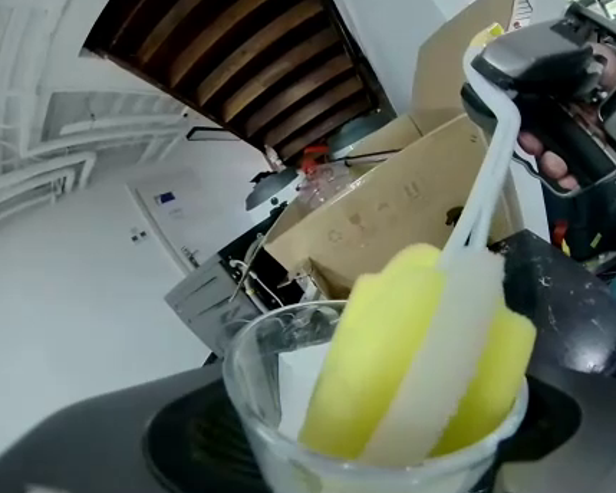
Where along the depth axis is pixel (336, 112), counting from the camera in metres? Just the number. 2.11
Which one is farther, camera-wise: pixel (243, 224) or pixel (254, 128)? pixel (243, 224)
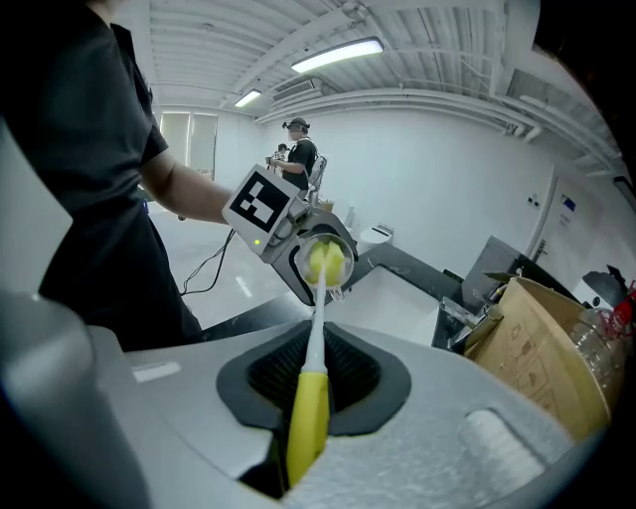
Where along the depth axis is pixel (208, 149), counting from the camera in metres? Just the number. 3.23
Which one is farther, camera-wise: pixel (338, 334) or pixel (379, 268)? pixel (379, 268)
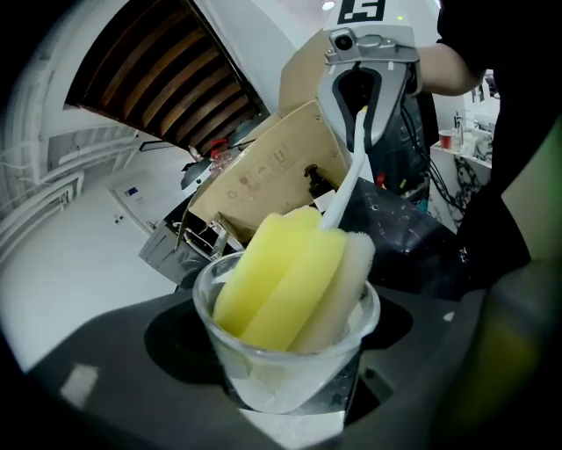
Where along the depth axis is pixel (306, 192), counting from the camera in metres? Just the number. 0.42
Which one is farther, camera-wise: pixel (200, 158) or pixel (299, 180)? pixel (200, 158)
